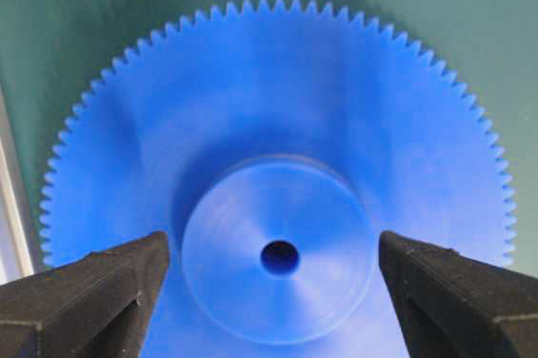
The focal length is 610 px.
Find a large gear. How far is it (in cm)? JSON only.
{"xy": [277, 209], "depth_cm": 19.5}
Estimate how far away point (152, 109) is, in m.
0.194
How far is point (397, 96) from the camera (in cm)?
19.5
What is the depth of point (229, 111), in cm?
19.5
